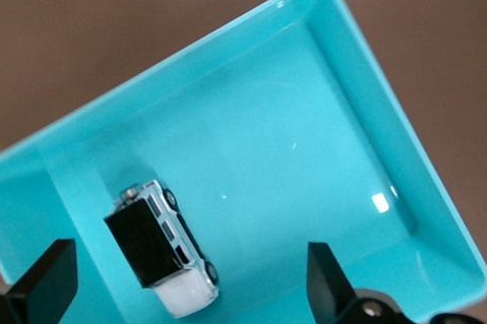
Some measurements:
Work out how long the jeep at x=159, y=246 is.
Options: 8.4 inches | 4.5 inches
4.5 inches
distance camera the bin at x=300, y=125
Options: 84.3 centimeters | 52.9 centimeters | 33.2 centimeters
33.2 centimeters
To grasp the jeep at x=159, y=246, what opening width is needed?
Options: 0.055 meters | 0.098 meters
0.055 meters
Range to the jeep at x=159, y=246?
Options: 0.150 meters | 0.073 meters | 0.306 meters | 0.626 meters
0.306 meters
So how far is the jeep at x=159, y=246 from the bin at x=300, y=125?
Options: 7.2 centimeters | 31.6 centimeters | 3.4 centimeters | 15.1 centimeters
15.1 centimeters
